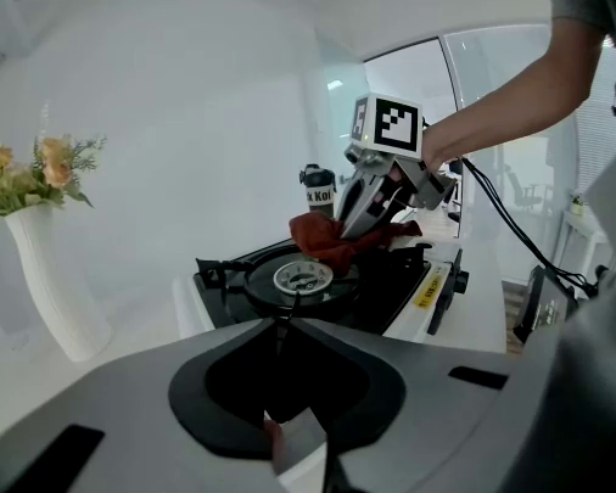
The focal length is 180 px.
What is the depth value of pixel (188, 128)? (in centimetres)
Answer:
About 63.4 cm
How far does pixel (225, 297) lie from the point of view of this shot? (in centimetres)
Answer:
About 17.7 cm
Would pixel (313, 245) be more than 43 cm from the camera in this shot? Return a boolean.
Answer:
False
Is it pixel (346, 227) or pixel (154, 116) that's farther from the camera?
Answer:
Pixel (154, 116)
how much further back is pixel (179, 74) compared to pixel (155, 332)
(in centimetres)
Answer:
About 29.9 cm
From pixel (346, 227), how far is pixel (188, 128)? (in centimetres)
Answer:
About 88.3 cm
